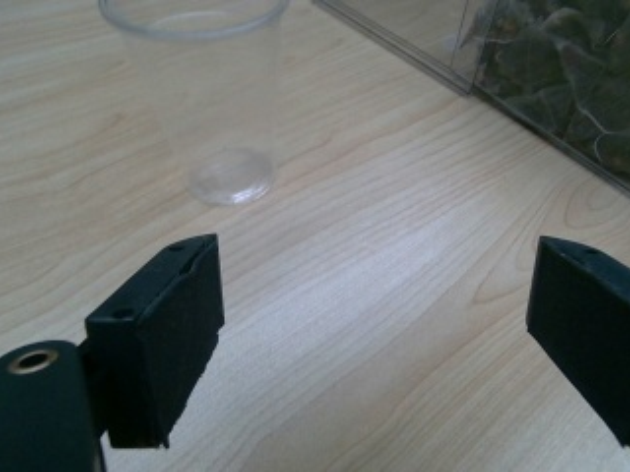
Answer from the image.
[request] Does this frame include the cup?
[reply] Yes.
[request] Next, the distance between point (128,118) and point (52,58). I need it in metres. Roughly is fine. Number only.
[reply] 0.10
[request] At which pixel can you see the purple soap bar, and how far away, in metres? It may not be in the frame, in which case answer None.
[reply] None
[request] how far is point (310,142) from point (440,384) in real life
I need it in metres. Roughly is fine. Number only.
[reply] 0.15
